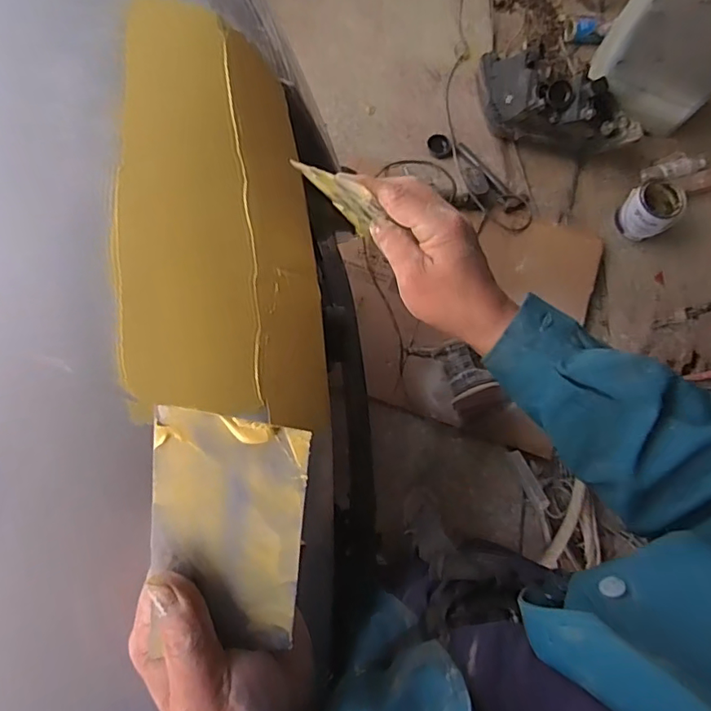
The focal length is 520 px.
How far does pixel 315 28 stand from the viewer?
1823 millimetres

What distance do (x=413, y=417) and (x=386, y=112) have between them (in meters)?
1.06

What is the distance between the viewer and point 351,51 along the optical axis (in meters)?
1.83

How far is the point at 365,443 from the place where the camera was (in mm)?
1014

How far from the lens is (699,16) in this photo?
145.3 cm

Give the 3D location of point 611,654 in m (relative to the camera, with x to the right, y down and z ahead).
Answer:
(0.118, 0.138, 0.243)

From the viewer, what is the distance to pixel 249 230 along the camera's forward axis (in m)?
0.45

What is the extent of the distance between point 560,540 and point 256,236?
4.418ft

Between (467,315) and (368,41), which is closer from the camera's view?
(467,315)

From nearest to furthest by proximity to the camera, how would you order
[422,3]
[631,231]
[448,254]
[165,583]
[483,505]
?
[165,583], [448,254], [483,505], [631,231], [422,3]

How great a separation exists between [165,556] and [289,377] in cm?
20.0

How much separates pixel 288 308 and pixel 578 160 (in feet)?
5.50

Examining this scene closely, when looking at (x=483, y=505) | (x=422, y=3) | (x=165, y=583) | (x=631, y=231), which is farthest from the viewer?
(x=422, y=3)

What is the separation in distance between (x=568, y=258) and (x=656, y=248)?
14.45 inches

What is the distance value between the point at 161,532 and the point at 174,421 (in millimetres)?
60

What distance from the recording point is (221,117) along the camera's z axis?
18.41 inches

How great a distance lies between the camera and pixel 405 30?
1964 millimetres

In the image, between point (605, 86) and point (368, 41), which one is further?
point (368, 41)

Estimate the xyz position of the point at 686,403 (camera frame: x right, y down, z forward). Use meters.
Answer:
(0.247, 0.036, 0.391)

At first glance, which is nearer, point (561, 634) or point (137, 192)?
point (561, 634)

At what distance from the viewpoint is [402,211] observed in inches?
16.00

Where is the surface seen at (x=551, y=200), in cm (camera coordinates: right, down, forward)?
(66.0, -52.0, 176.6)

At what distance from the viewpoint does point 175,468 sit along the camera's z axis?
0.835 feet
